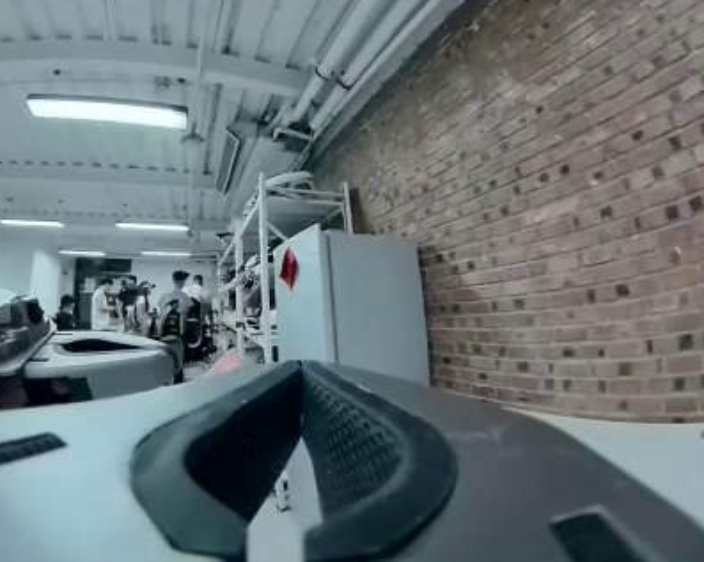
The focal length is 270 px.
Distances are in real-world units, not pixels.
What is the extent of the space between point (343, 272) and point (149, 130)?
8.077 feet

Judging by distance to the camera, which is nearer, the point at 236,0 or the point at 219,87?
the point at 236,0

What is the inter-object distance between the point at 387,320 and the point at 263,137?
1754 millimetres

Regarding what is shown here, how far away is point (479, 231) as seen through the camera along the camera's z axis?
1064mm

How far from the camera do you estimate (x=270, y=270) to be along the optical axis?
144.6 cm

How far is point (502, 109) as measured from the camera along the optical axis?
87.7cm

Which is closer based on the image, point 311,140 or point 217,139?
point 311,140

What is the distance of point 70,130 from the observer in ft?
4.77

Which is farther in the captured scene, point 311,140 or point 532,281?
point 311,140

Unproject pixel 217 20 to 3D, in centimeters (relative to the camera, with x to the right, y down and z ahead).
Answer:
(-75.9, -154.2, 100.1)

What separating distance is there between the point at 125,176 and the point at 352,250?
10.440ft

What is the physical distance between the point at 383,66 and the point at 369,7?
1.670 ft

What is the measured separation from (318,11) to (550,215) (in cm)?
163.4

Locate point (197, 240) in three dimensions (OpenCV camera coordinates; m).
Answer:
(-2.453, -0.596, 3.795)

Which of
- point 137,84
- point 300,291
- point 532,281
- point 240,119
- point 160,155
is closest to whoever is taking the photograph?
point 532,281

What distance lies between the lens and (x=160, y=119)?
129.2 cm

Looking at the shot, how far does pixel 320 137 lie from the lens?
2.09 metres

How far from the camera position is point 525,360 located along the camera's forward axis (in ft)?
3.06

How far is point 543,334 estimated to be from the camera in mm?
878

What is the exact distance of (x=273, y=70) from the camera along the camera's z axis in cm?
144.8

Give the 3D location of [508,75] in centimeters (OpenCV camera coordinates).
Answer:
(65.7, -77.0, 81.8)

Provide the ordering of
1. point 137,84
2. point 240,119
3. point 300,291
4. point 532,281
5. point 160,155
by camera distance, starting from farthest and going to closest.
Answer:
point 160,155
point 240,119
point 137,84
point 300,291
point 532,281

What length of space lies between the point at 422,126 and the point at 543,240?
802 millimetres
